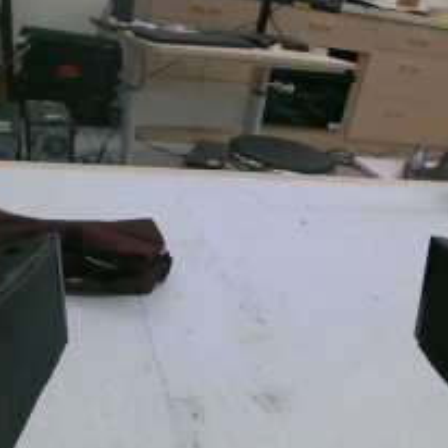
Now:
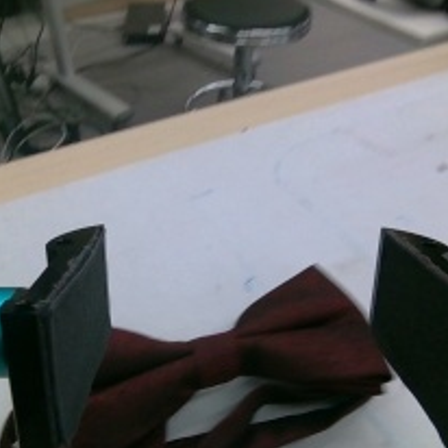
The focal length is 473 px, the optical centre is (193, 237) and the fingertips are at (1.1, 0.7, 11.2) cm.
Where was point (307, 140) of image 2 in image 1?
[218, 189]
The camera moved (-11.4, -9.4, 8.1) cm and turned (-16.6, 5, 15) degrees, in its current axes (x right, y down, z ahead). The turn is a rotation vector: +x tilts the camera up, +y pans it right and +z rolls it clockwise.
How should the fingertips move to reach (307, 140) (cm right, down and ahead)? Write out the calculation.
In image 1: (218, 189)
Lens distortion: small
Without the rotation = (218, 189) rotated by (16.6, -5, -15) degrees = (144, 44)
Shift in x = 144 − 307 = -163 px
Pixels from centre = 144 − 193 = -49 px
Depth = (focal length × move right − pixels from centre × move ahead) ÷ shift = (473 × (-11.4) − (-49) × 8.1) ÷ (-163) = (-5392.2 − (-396.9)) ÷ (-163) = -4995.3 ÷ (-163) = 30.6 cm
Right of the camera = (x − centre x) × depth ÷ focal length = (307 − 193) × 30.6 ÷ 473 = 7.4 cm
Down from the camera = (y − centre y) × depth ÷ focal length = (140 − 237) × 30.6 ÷ 473 = -6.3 cm
From the fingertips = (right, down, depth) − fingertips = (7.4, -6.3, 30.6) − (1.1, 0.7, 11.2) = (6.3, -7.0, 19.4) cm
Between the fingers? no
